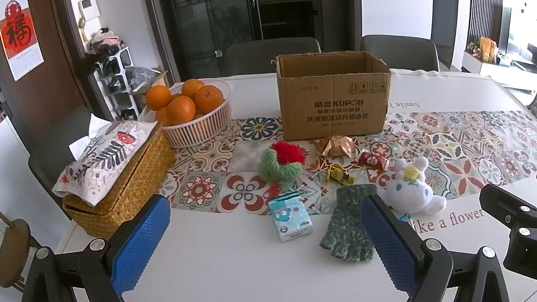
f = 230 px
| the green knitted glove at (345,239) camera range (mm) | 288 |
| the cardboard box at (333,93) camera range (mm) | 438 |
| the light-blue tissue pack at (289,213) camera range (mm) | 338 |
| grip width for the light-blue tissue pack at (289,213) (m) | 0.05 |
